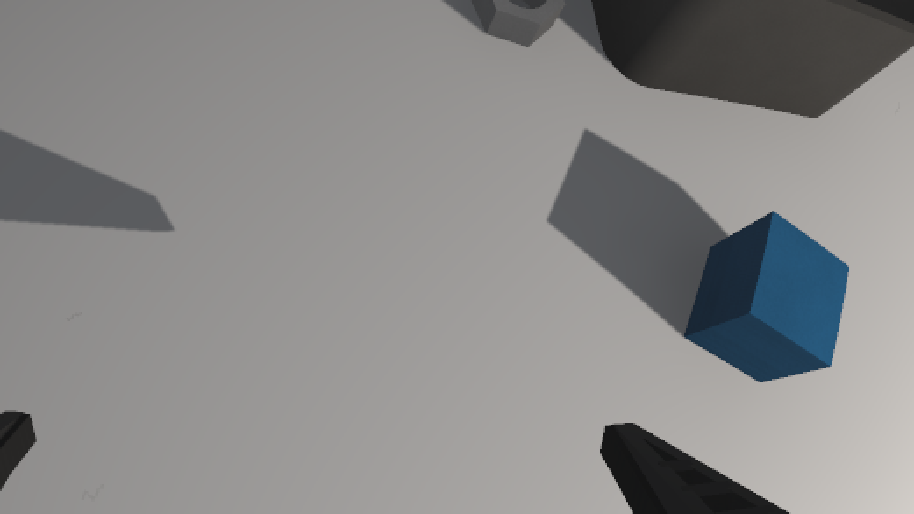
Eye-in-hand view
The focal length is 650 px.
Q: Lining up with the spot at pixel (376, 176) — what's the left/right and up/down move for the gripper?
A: Right 13 millimetres, up 31 millimetres.
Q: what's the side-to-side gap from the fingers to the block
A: Right 118 millimetres.
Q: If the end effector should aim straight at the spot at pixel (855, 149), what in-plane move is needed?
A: Right 213 millimetres, up 45 millimetres.
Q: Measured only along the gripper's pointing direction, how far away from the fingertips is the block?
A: ~47 millimetres.
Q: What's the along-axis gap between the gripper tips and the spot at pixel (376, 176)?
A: ~89 millimetres.
